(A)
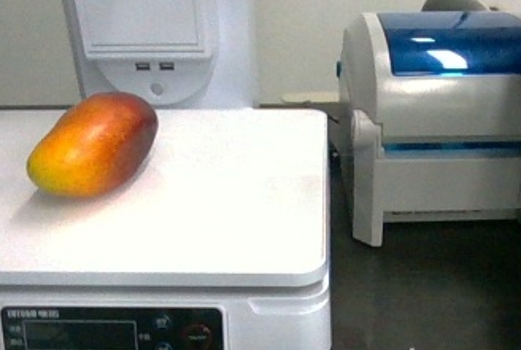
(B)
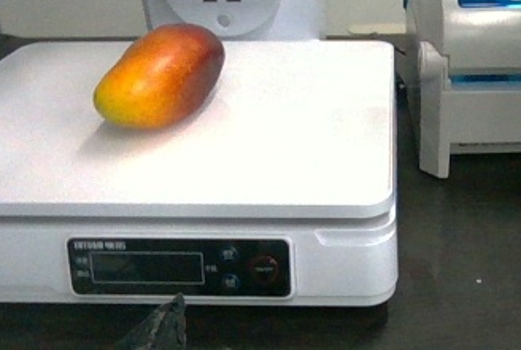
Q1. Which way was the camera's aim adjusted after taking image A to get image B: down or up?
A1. down

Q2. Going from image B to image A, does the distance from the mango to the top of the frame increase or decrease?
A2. increase

